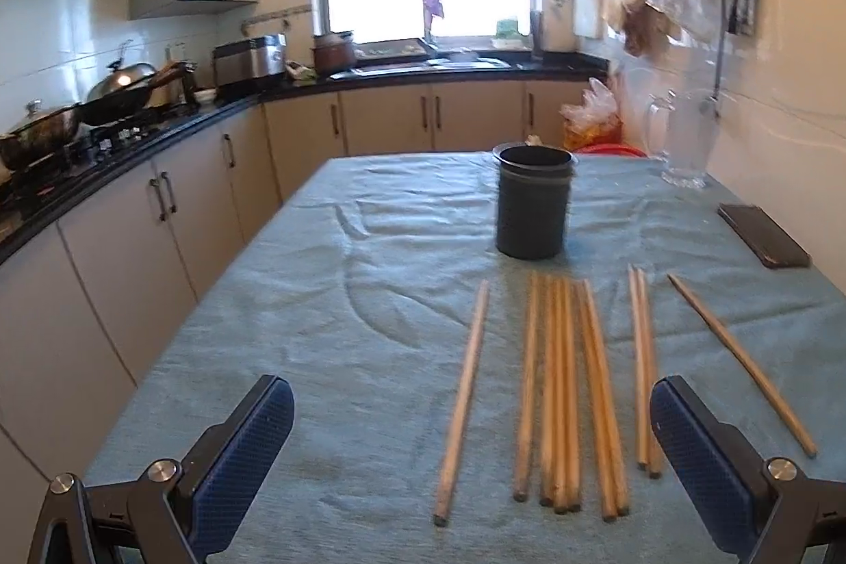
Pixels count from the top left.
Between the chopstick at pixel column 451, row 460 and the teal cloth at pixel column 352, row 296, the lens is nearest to the chopstick.
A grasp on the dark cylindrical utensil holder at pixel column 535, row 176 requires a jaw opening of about 7 centimeters.
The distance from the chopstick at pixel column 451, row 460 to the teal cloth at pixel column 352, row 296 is 20 centimeters.
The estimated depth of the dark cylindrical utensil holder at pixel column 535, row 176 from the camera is 38 centimeters.
